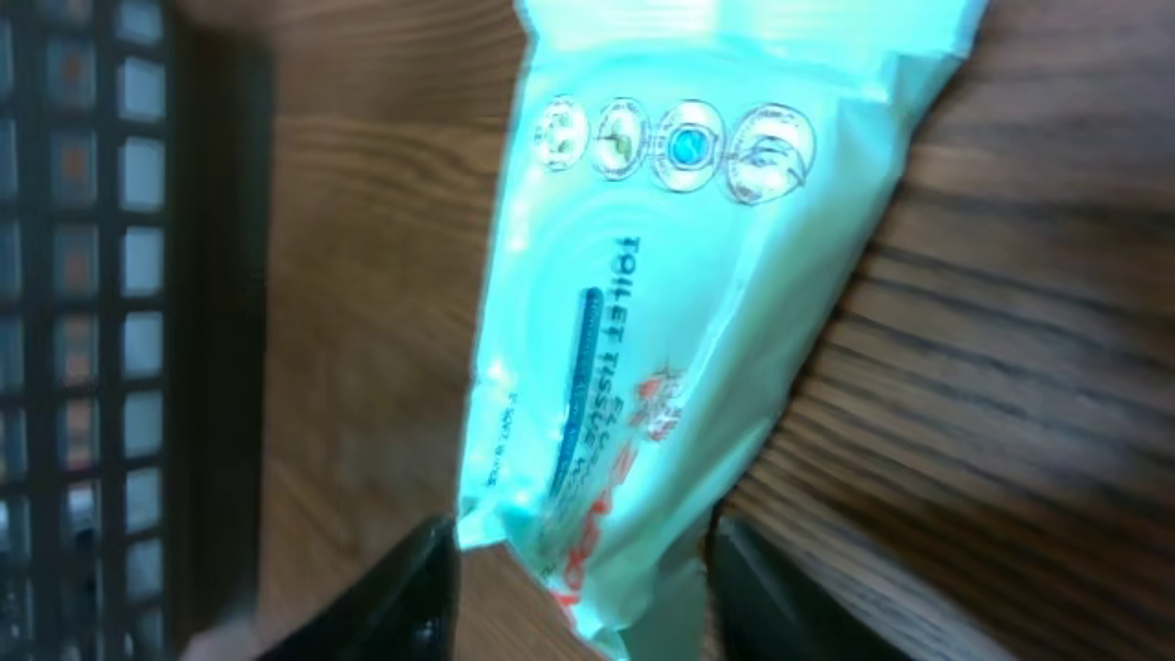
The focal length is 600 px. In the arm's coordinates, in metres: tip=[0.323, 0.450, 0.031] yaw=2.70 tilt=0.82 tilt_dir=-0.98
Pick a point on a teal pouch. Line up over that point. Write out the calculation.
Teal pouch: pixel (720, 116)
Going straight down, the gripper lands at: (595, 540)
Error right in the picture: about 0.016 m
Error up in the picture: about 0.067 m
Picture right, in the arm's axes = (cos(yaw), sin(yaw)) = (cos(2.70), sin(2.70)) = (-0.904, 0.427)
Picture up, in the arm's axes = (-sin(yaw), cos(yaw)) = (-0.427, -0.904)
Move = error right * picture right + error up * picture up = 0.016 * (-0.904, 0.427) + 0.067 * (-0.427, -0.904) = (-0.043, -0.054) m
New position = tip + move = (0.323, 0.450) + (-0.043, -0.054) = (0.280, 0.396) m
Length of the move = sqrt((-0.043)^2 + (-0.054)^2) = 0.069 m
Lined up before the move (within 0.02 m)? 0.069 >= 0.02, so no
